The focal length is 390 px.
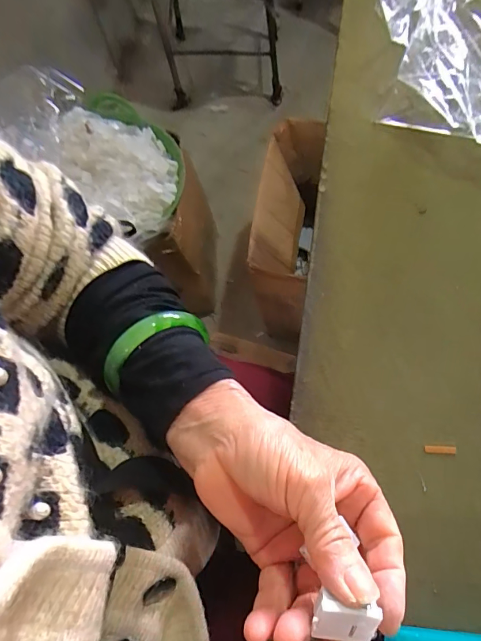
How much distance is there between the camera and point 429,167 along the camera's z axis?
0.342 metres

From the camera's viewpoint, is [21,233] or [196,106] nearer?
[21,233]

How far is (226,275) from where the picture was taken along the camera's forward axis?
121.2 centimetres

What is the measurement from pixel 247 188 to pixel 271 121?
23.3 cm

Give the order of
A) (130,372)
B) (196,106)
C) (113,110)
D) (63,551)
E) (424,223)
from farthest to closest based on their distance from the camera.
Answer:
(196,106) → (113,110) → (424,223) → (130,372) → (63,551)

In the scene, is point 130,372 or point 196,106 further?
point 196,106

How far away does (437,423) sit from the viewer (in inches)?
9.66

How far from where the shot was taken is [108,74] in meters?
1.464

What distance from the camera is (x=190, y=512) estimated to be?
0.272 metres

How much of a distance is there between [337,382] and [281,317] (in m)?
0.651

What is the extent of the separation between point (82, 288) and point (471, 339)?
0.918 ft

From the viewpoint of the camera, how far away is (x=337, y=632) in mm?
141

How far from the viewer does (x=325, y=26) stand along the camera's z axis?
158.8 cm

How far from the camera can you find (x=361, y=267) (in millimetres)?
314

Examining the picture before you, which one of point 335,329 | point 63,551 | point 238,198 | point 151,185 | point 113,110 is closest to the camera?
point 63,551

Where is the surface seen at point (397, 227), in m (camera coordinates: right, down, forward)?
(0.133, -0.075, 0.324)

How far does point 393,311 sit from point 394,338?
0.023m

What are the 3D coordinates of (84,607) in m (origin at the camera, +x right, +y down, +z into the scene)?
(-0.068, 0.129, 0.171)

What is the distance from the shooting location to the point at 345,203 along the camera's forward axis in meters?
0.347

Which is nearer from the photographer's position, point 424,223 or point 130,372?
point 130,372

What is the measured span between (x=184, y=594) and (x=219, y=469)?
0.122 metres

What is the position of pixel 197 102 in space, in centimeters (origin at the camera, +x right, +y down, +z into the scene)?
(-11.6, -70.9, 151.7)

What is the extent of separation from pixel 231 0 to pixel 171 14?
0.995ft
